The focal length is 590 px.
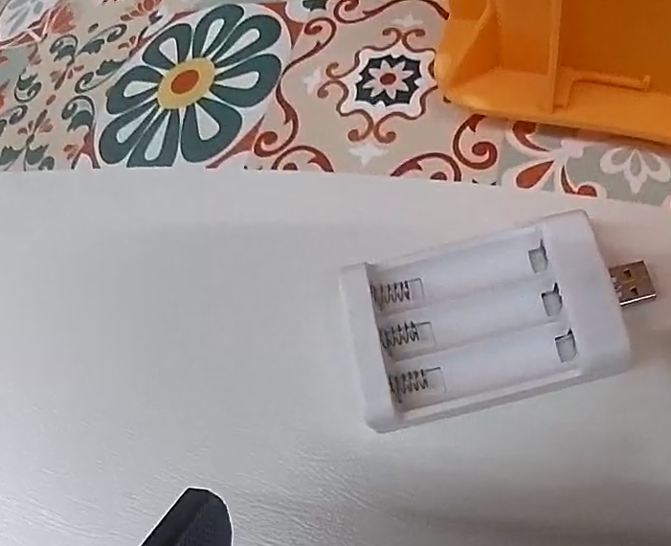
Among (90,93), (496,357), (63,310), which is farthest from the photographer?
(90,93)

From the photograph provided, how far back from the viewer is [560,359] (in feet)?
0.491

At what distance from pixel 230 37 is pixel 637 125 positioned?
17.9 cm

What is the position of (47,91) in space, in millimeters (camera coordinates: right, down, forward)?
(-161, -99, 283)

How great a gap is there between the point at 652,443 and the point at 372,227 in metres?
0.109

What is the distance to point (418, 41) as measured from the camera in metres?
0.220

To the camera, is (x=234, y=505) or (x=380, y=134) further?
(x=380, y=134)

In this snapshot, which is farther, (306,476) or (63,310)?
(63,310)

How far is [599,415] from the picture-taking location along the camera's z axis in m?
0.148

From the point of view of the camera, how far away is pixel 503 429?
0.505ft

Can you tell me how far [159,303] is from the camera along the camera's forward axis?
20.3 centimetres

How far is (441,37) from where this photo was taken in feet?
0.648

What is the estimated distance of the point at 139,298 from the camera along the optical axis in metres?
0.207

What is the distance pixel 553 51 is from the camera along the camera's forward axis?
0.478ft

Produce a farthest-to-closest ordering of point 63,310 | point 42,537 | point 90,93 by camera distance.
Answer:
point 90,93
point 63,310
point 42,537

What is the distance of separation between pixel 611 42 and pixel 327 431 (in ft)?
0.473

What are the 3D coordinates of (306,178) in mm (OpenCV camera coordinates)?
(-11, -33, 206)

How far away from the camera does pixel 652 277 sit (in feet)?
0.520

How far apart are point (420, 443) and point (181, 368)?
8.3cm

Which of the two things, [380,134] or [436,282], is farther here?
[380,134]

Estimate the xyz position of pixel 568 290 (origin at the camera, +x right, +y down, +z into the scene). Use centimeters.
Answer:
(6.2, 0.4, 14.9)

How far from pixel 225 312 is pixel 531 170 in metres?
0.111

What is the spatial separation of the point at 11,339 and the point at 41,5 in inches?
9.59
